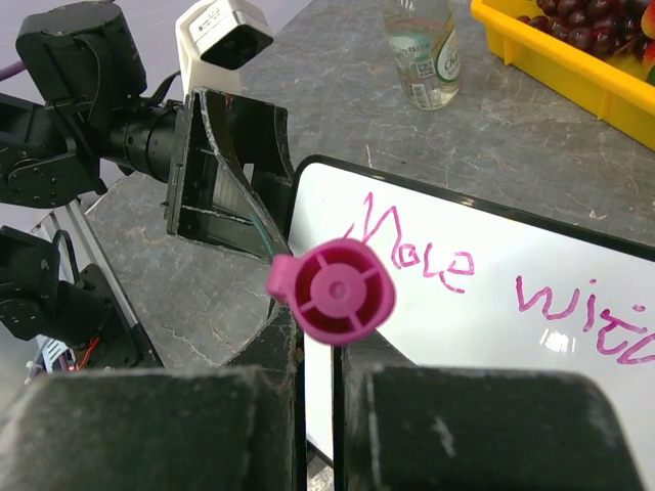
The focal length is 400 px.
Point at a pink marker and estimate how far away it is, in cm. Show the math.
Location: (338, 288)
Edge pixels: (304, 255), (374, 329)
Size in the image = sqrt((374 - 304)**2 + (329 - 255)**2) = 102 px
Physical size ~ 1.6 cm
Depth = focal length * physical size / size in the image = 400 * 1.6 / 102 = 6.3 cm
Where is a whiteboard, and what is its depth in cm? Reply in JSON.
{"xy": [498, 292], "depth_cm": 20.5}
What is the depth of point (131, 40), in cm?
28.4
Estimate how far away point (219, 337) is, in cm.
41.3
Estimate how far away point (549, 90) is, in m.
0.403
